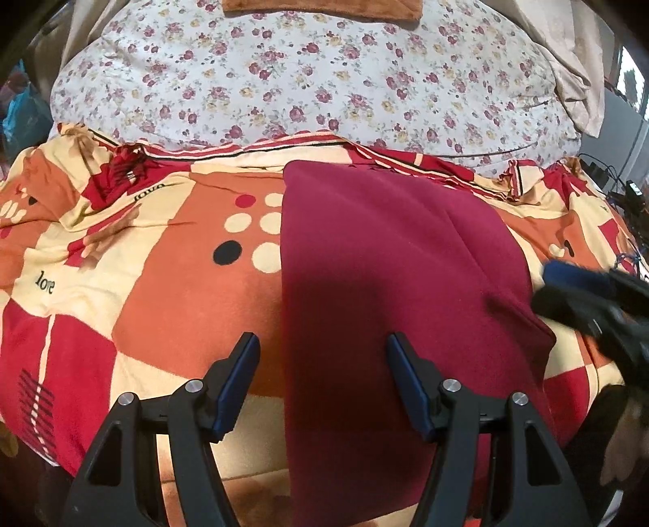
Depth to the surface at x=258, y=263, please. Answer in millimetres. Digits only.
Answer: 209
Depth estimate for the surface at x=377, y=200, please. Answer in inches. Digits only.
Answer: 6.5
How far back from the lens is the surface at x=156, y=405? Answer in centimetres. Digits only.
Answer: 6.3
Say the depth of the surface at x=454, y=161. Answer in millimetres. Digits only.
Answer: 423
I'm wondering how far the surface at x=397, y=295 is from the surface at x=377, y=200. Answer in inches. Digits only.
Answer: 2.8
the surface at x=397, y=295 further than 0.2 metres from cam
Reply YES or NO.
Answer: NO
